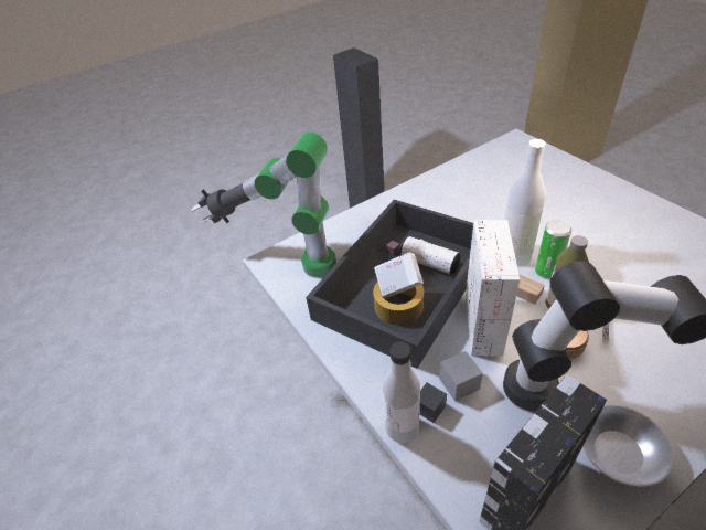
Question: The box located at x=539, y=456 from the cube located at x=431, y=402, distance in inches?
Answer: about 10.7 inches

Question: Point x=130, y=510 from the bottle located at x=402, y=395, distance in inches?
Answer: about 47.7 inches

Question: Point x=606, y=364 from point x=281, y=443, distance in inches?
Answer: about 42.6 inches

Question: Point x=371, y=188 from point x=527, y=339, distance in inches?
Answer: about 61.3 inches

Question: Point x=409, y=229 from point x=458, y=298, distance in inches?
Answer: about 10.7 inches

